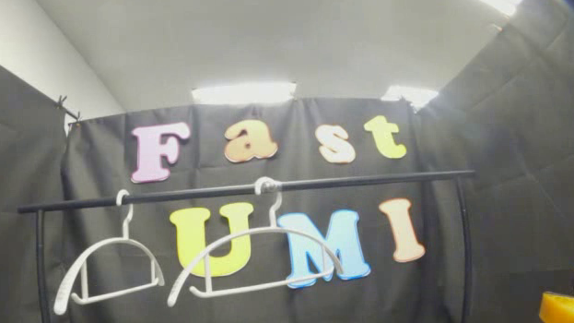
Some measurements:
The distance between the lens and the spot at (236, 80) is 3142 millimeters.
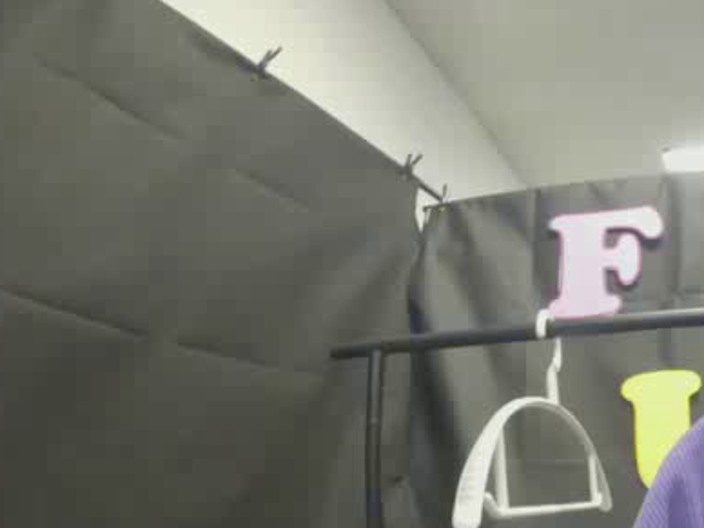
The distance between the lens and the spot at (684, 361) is 1057 millimeters.
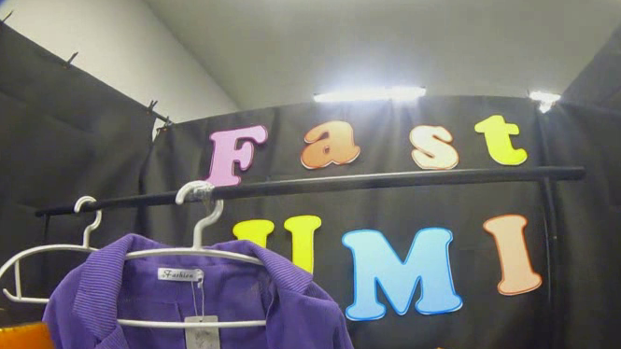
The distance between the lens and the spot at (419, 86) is 2695 millimeters.
